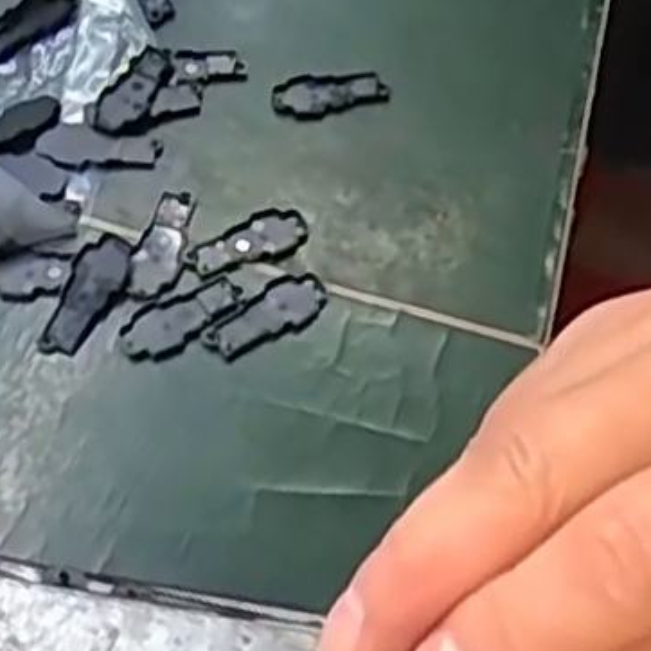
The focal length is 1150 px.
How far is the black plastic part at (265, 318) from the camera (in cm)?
34.5
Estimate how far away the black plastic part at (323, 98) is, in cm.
39.4
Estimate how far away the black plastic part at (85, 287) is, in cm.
34.3
